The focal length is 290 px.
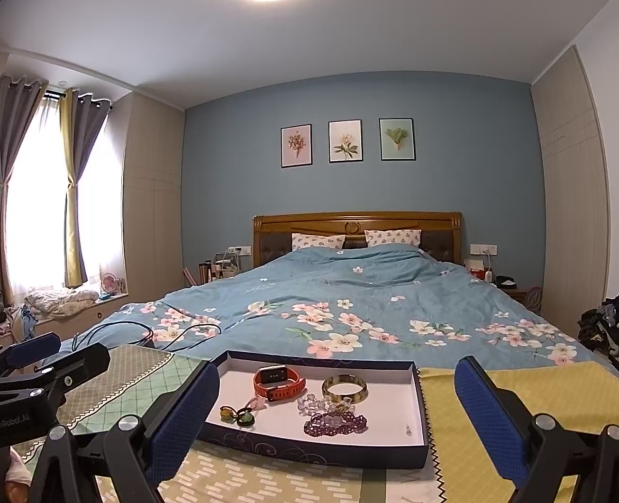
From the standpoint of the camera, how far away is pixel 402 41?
5.786 ft

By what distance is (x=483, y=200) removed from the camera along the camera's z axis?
2.132 meters

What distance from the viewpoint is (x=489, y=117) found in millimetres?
2044

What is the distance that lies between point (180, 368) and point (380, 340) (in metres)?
0.516

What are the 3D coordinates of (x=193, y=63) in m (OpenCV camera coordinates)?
(-1.015, -1.624, 1.969)

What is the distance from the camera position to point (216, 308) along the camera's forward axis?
1213mm

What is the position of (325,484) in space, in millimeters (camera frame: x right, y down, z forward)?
(10, 206, 198)

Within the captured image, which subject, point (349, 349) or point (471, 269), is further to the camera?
point (471, 269)

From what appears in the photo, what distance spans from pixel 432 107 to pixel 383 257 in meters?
1.458

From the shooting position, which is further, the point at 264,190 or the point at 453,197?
the point at 264,190

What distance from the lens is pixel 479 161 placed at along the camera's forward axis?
6.934ft

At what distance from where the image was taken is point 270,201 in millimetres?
2661

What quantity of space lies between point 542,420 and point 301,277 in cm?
152.9

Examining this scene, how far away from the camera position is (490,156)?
6.821ft

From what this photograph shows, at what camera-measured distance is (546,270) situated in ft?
6.382

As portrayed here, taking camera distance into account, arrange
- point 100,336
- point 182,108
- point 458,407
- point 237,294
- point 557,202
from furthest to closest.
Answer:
point 182,108
point 557,202
point 237,294
point 100,336
point 458,407

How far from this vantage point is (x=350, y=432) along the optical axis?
0.895 feet

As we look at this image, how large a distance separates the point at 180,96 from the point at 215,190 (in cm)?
114.0

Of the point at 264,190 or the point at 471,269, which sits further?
the point at 264,190

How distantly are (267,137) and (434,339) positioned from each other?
244.6 cm

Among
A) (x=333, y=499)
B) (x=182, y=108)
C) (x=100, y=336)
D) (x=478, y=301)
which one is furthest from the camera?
(x=182, y=108)

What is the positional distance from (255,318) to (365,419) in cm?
61.2

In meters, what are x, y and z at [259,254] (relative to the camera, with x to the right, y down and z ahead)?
(-0.444, 0.022, 2.595)
